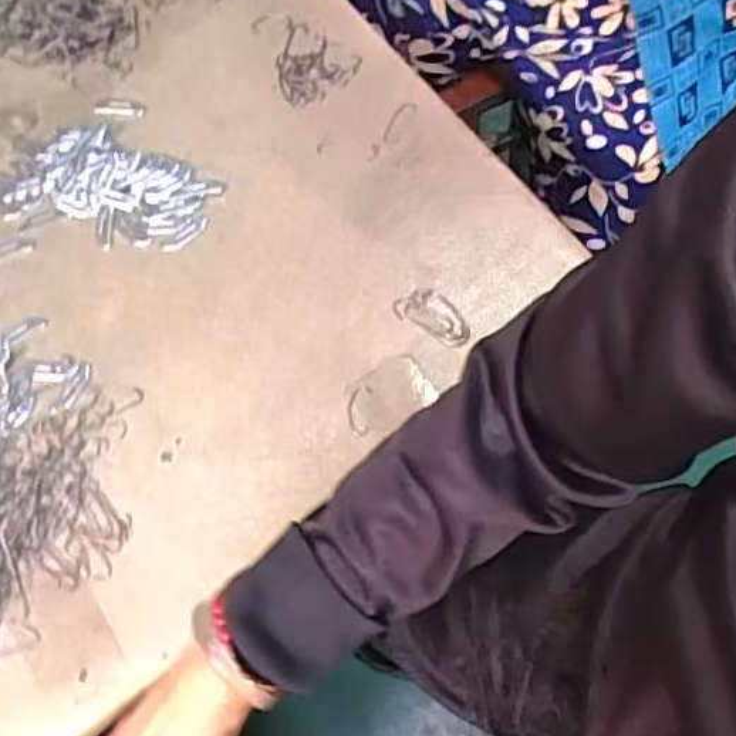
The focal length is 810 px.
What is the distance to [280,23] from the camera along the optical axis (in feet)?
2.05

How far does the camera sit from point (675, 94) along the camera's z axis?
2.334 ft

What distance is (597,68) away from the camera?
2.313ft

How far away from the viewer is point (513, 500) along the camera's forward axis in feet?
1.17

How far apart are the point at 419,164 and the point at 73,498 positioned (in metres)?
0.31

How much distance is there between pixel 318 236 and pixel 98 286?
0.15 m

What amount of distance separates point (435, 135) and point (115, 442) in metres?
0.29

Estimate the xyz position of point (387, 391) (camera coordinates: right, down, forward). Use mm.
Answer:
(13, 15, 505)

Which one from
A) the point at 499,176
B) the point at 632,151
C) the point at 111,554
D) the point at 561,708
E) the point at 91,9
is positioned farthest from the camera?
the point at 632,151

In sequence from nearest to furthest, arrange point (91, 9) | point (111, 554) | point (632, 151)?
1. point (111, 554)
2. point (91, 9)
3. point (632, 151)

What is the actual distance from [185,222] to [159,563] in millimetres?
228

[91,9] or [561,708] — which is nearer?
[561,708]

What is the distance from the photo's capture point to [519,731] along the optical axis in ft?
1.56

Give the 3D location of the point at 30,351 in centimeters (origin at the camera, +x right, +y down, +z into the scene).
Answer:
(-21.1, -0.9, 54.2)

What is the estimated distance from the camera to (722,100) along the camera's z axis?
757 millimetres

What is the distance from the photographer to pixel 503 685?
0.51m

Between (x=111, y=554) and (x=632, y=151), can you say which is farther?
(x=632, y=151)

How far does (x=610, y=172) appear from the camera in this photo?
753 mm

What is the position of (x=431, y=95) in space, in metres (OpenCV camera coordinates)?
(0.047, -0.192, 0.584)

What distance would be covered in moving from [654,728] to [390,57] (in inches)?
18.92

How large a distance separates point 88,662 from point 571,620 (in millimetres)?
280

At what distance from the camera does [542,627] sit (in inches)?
19.09

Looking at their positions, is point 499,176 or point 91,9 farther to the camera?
point 91,9
